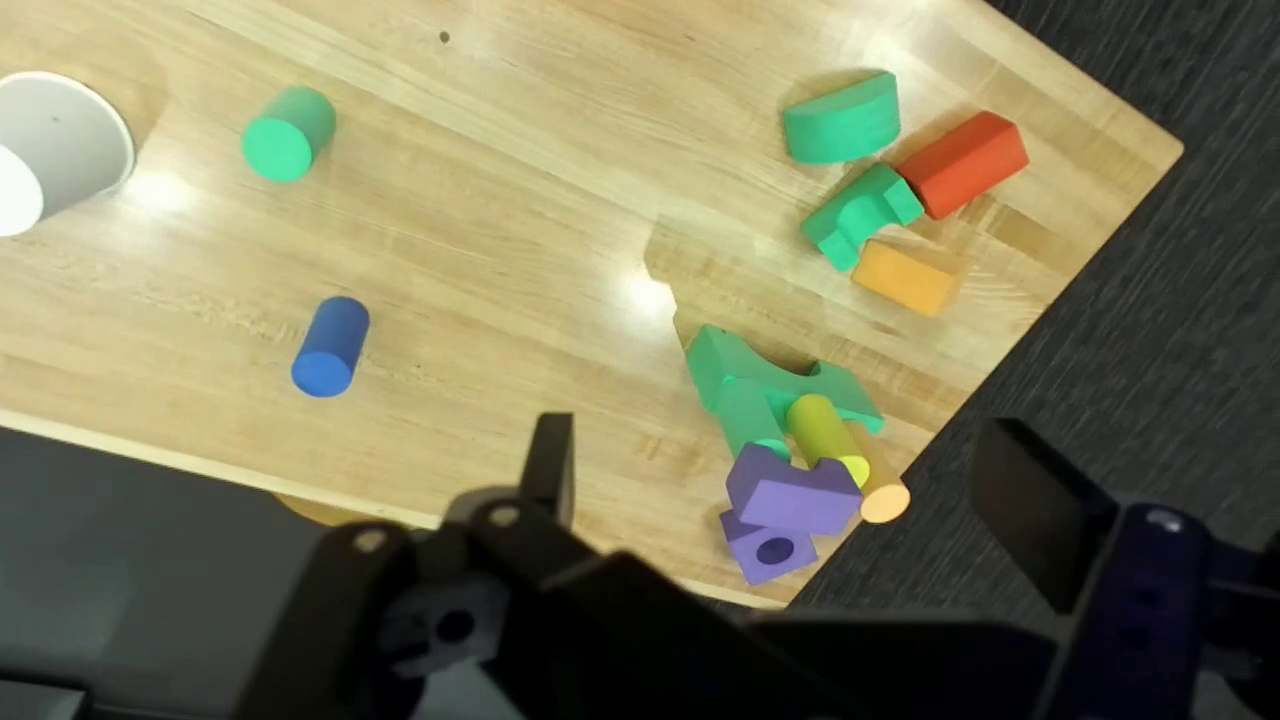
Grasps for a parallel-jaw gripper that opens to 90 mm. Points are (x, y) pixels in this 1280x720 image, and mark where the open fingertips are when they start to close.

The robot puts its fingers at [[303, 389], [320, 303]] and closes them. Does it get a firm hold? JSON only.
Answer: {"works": true}

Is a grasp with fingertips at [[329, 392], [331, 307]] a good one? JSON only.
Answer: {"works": true}

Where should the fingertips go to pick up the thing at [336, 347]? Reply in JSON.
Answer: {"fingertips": [[286, 337], [372, 364]]}

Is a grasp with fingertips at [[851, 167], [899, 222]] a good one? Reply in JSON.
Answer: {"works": true}

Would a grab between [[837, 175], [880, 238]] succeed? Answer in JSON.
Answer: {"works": true}

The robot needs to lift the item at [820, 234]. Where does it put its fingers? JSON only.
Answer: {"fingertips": [[839, 174], [866, 246]]}

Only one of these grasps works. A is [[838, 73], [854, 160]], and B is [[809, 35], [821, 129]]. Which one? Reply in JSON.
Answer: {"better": "A", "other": "finger_hits_object"}

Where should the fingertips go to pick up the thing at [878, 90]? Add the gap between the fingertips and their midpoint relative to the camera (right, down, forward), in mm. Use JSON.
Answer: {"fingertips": [[836, 61], [855, 171]], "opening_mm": 81, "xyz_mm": [145, -170, 516]}

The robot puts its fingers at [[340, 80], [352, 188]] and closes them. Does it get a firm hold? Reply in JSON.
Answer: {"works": false, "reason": "slips"}

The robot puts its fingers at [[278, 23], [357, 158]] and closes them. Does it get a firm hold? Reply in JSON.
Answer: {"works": false, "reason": "slips"}

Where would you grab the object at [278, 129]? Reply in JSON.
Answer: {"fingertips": [[244, 98], [333, 168]]}

